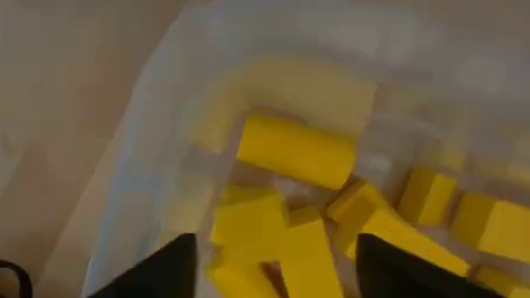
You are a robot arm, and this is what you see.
Switching this landscape shot to portrait by rotating it 90 degrees to the right, is the small yellow block seen at x=306, y=260 below or above the yellow cube seen at x=489, y=277? -> above
Taking error as where the robot ended minus where it should be, in image x increasing rightward: if it should be at the yellow cube seen at x=489, y=277 but ended at the small yellow block seen at x=306, y=260, is the error negative or positive? -> negative
